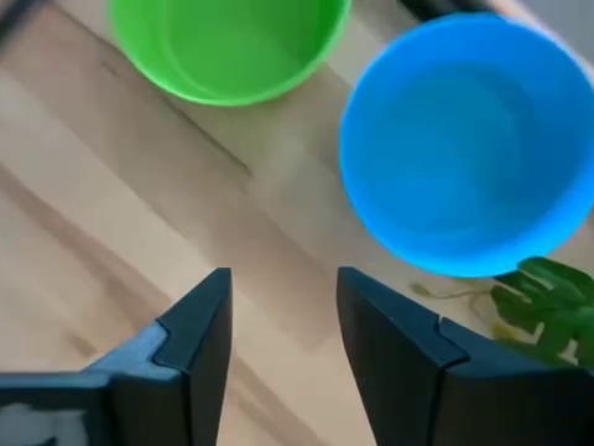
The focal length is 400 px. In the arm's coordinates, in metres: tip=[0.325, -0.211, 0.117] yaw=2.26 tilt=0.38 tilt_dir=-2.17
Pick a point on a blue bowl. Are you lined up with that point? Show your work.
Blue bowl: pixel (474, 143)
Going straight down, the gripper lands at: (298, 252)
Offset right in the image ≈ 0.098 m
Offset up in the image ≈ 0.062 m
Image right, in the arm's axes = (cos(yaw), sin(yaw)) = (cos(2.26), sin(2.26)) = (-0.636, 0.772)
Image up, in the arm's axes = (-sin(yaw), cos(yaw)) = (-0.772, -0.636)
Move = offset right × image right + offset up × image up = 0.098 × (-0.636, 0.772) + 0.062 × (-0.772, -0.636) = (-0.110, 0.036) m
Target = tip + move = (0.325, -0.211) + (-0.110, 0.036) = (0.215, -0.175) m
Distance to move = √((-0.110)² + 0.036²) = 0.116 m
Lined up (within 0.02 m)? 0.116 ≥ 0.02, so no
